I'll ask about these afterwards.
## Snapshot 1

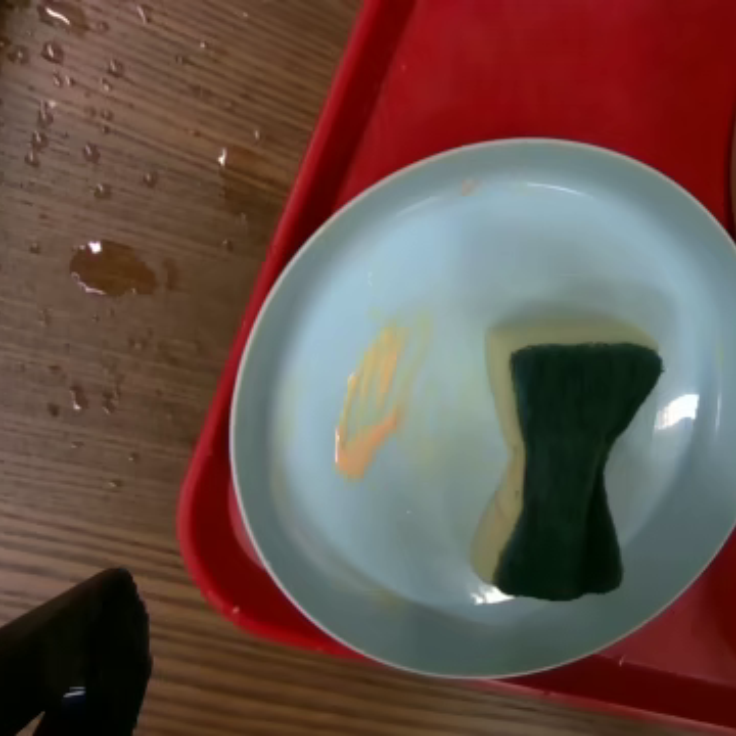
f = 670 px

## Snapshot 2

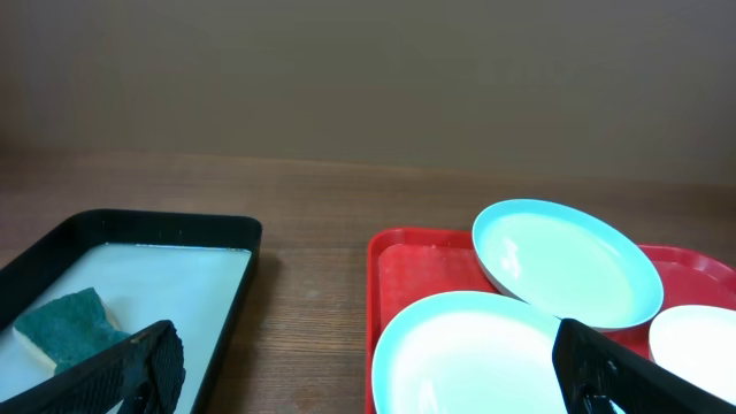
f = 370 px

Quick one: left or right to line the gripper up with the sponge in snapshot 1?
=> Right
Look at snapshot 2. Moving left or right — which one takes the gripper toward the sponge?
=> Left
